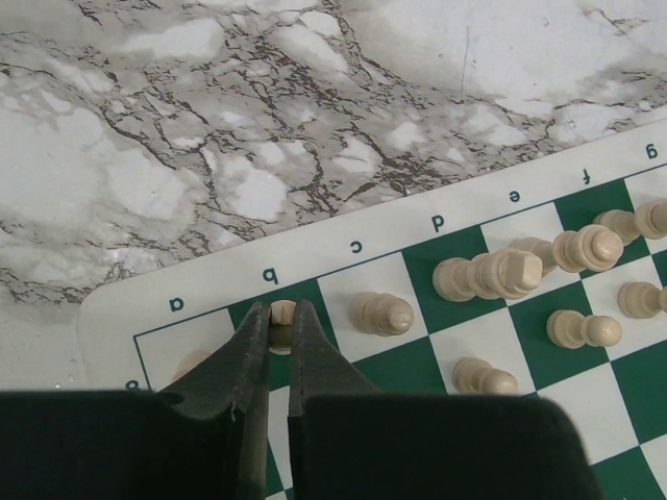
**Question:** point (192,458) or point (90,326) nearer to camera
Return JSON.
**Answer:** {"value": "point (192,458)"}

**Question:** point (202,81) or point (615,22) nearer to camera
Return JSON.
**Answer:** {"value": "point (202,81)"}

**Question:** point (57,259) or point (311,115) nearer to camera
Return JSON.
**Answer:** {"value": "point (57,259)"}

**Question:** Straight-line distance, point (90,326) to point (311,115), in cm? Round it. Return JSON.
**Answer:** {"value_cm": 12}

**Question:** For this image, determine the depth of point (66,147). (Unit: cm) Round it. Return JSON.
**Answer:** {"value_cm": 17}

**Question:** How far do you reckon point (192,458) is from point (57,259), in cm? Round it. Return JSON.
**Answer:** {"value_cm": 15}

